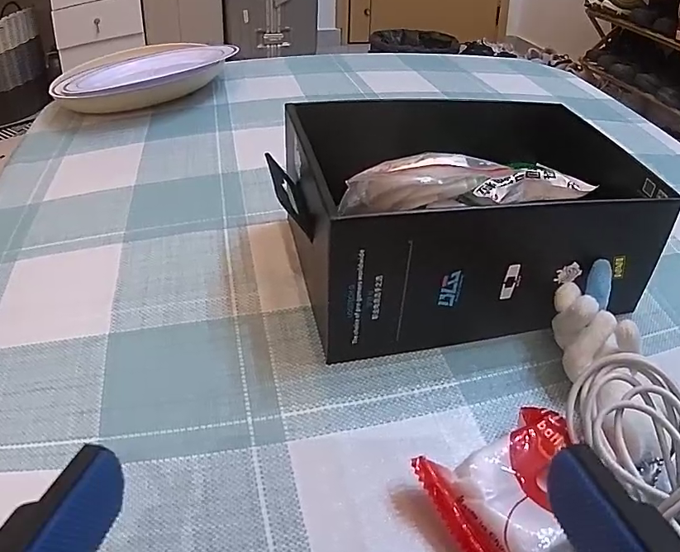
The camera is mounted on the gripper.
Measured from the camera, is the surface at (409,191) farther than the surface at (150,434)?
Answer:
yes
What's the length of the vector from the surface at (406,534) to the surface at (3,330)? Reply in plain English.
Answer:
In the real scene, the surface at (406,534) and the surface at (3,330) are separated by 219 millimetres, point to point.
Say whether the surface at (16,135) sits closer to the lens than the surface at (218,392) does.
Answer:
no
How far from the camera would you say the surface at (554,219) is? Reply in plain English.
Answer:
The depth of the surface at (554,219) is 194 millimetres.
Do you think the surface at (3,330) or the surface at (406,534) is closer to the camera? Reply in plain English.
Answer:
Between the surface at (3,330) and the surface at (406,534), the one more in the foreground is the surface at (406,534).
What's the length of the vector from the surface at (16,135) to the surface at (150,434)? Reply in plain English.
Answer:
The estimated distance from the surface at (150,434) to the surface at (16,135) is 1872 millimetres.
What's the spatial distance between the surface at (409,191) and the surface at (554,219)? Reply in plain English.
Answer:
Taking depth into account, the surface at (409,191) and the surface at (554,219) are 66 millimetres apart.
